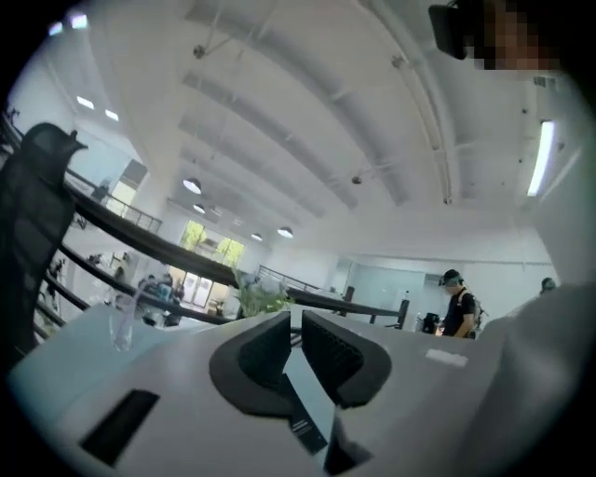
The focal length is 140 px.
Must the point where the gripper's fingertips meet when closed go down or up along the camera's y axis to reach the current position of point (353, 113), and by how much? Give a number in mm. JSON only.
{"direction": "up", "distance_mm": 2111}

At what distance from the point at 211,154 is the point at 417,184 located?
216.97 inches

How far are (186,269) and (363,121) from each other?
2.91 m

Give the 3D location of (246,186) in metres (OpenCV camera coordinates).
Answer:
(-1.814, -1.863, 4.643)

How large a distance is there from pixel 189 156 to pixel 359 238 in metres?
6.04

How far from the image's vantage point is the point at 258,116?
2420 millimetres

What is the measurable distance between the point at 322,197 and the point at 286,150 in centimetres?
183.5

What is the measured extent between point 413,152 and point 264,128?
300.7cm

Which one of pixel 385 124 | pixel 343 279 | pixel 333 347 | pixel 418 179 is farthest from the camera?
pixel 343 279

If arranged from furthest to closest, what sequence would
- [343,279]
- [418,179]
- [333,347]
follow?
[343,279], [418,179], [333,347]

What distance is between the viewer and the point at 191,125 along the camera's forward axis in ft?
8.65

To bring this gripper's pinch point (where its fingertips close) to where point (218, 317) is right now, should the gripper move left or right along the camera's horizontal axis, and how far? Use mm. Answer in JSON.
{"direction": "left", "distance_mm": 358}

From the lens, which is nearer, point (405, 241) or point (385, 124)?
point (385, 124)

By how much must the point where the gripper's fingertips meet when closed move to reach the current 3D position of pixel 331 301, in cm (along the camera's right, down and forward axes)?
(22.2, 36.3, 76.9)

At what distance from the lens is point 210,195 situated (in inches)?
208.79

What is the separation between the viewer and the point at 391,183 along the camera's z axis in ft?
8.68

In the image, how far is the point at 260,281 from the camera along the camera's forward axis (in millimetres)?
377

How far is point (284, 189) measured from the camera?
440.1 cm

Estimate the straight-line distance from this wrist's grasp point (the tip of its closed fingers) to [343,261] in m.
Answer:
5.25

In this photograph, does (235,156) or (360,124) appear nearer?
(360,124)

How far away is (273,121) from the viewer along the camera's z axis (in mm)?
2465

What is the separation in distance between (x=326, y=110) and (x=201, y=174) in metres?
4.77

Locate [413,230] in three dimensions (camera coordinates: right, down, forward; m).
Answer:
(2.710, -0.203, 2.722)

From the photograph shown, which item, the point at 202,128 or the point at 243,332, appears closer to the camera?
the point at 243,332

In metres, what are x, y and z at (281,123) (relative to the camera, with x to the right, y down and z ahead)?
(-0.334, -2.451, 2.462)

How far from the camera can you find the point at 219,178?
14.491 feet

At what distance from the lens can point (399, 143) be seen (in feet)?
6.07
